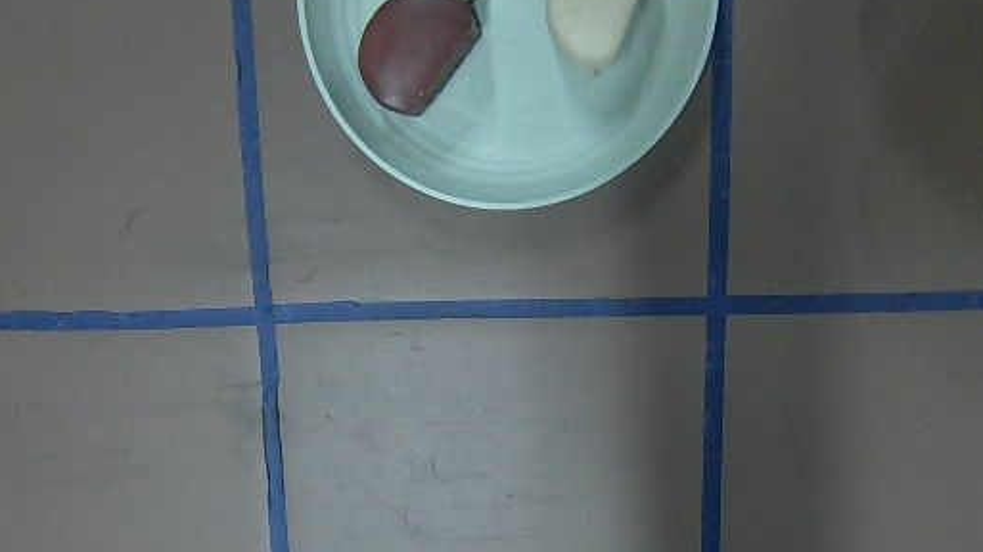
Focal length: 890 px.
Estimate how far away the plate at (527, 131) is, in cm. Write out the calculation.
True size ≈ 19.1 cm
Edge pixels: (307, 60), (706, 60)
Apparent size = 706 − 307 = 399 px
Distance = focal length × true size / apparent size = 890 × 19.1 / 399 = 42.6 cm
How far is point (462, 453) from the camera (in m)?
0.486
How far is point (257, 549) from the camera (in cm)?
50.5
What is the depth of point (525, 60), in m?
0.445
